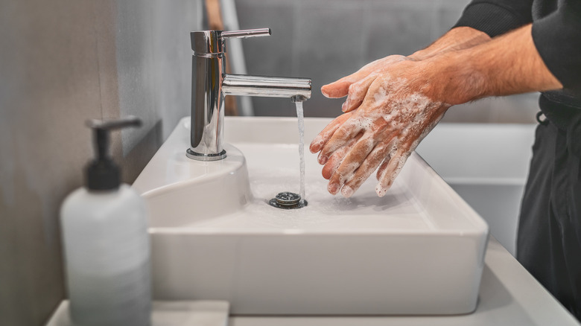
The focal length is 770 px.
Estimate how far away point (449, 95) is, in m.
0.90
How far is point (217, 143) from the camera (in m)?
0.93
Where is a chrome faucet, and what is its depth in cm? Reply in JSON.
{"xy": [224, 86], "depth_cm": 90.1}
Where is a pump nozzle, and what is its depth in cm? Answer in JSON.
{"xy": [102, 159], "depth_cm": 60.7}
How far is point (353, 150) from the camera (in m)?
0.90
